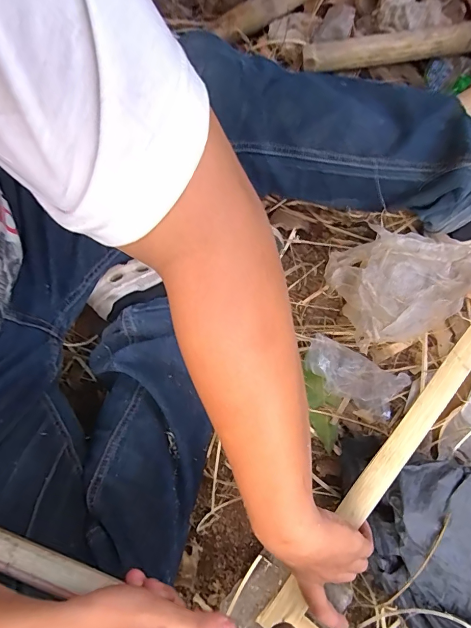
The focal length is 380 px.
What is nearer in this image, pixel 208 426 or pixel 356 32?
pixel 208 426

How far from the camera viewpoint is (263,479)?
24.1 cm

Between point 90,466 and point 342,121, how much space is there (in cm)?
51.2

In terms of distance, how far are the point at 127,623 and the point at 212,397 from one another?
15.4 cm

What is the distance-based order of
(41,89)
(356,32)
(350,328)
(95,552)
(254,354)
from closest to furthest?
(41,89) → (254,354) → (95,552) → (350,328) → (356,32)

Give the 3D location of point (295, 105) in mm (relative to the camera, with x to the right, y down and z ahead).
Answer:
(82, -244, 521)

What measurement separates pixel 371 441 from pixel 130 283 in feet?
1.17

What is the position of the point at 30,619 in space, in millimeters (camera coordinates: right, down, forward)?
(-124, 189, 222)

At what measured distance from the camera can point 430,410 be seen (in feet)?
1.24

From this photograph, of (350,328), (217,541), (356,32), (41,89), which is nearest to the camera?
(41,89)

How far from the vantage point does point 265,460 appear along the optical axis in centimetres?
23.6

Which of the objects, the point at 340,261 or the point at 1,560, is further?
the point at 340,261

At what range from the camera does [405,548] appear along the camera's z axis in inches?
13.40

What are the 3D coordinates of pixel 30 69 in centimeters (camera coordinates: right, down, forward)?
(-6.9, -8.1, 16.6)

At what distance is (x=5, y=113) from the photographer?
0.570 feet

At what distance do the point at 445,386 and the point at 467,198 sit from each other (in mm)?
280

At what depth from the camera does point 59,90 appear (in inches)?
6.67

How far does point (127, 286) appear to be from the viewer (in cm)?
52.2

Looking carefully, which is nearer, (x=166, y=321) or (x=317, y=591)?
(x=317, y=591)

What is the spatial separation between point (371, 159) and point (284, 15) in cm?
38.2

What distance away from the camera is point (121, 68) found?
17.2 centimetres

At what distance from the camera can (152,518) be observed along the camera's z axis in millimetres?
354

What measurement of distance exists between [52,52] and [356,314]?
42.1 centimetres
